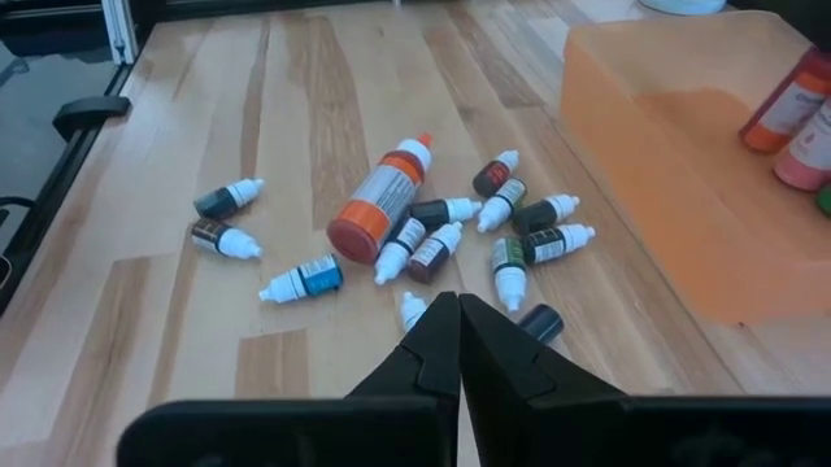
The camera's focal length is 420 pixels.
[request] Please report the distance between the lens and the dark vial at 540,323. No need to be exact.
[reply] 22 cm
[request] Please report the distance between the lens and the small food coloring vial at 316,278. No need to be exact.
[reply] 24 cm
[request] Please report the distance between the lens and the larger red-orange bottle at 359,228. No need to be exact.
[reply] 25 cm
